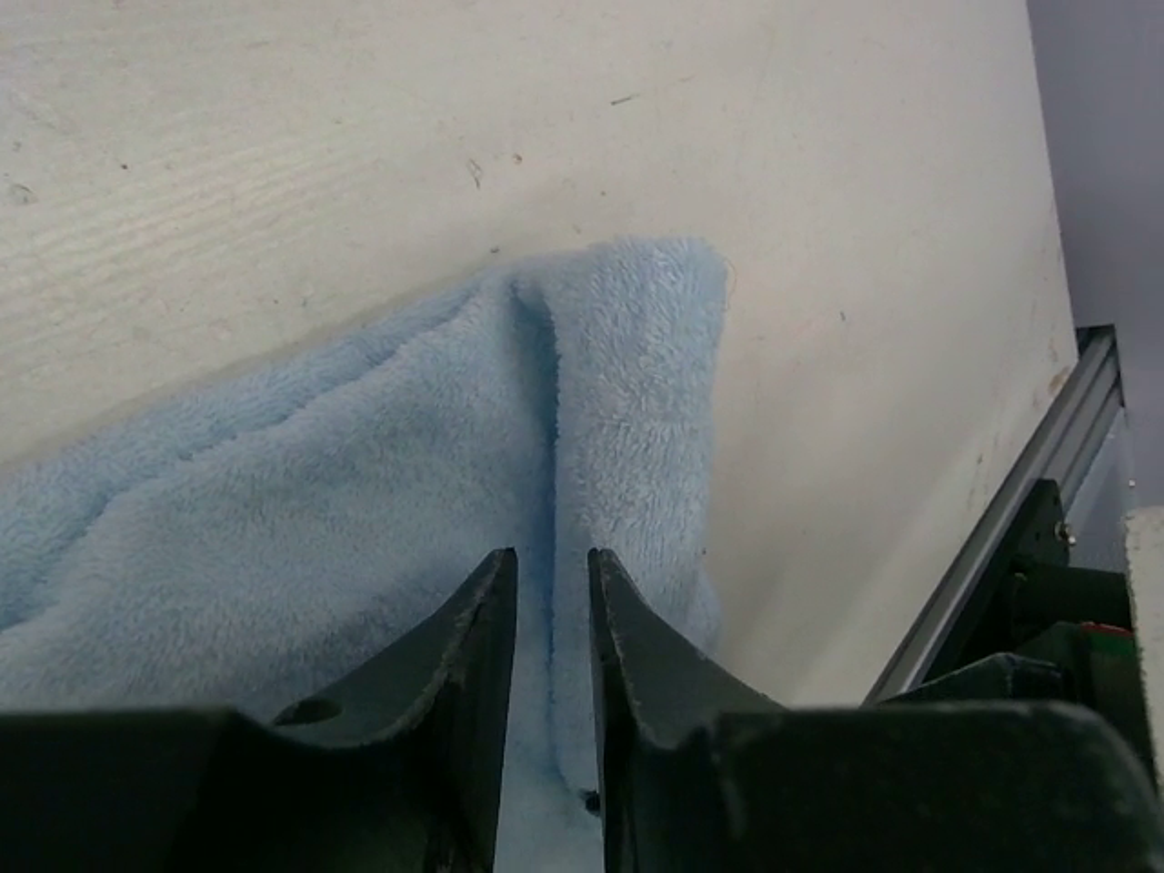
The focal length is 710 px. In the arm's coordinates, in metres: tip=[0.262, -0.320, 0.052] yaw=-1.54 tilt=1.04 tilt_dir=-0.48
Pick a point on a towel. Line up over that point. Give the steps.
Towel: pixel (240, 541)
Spot straight below the gripper: (480, 544)
Gap right in the image ≈ -0.054 m
Gap up in the image ≈ 0.005 m
Image right, in the arm's axes = (cos(yaw), sin(yaw)) = (cos(-1.54), sin(-1.54)) = (0.031, -1.000)
Image up, in the arm's axes = (-sin(yaw), cos(yaw)) = (1.000, 0.031)
Move = gap right × image right + gap up × image up = -0.054 × (0.031, -1.000) + 0.005 × (1.000, 0.031) = (0.003, 0.054) m
Target = tip + move = (0.262, -0.320) + (0.003, 0.054) = (0.265, -0.266) m
Distance to move = √(0.003² + 0.054²) = 0.054 m
Lined up before moving (within 0.02 m)? 0.054 ≥ 0.02, so no
